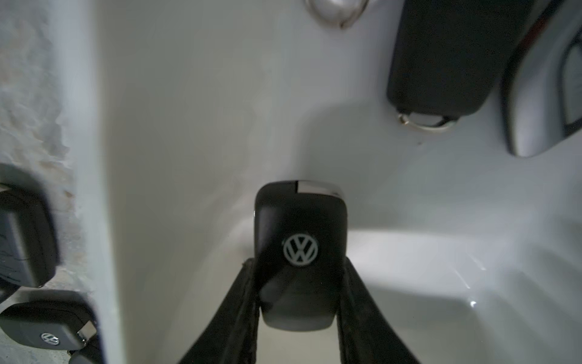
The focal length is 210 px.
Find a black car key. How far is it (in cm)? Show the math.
Location: (301, 252)
Endpoints: (300, 180), (300, 331)
Apparent size = 331 − 180 = 151 px
Physical size ≈ 5.9 cm
Depth = focal length × physical size / apparent size = 210 × 5.9 / 151 = 8.2 cm
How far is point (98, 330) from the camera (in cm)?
15.2
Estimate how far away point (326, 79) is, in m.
0.09
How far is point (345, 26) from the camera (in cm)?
8.0
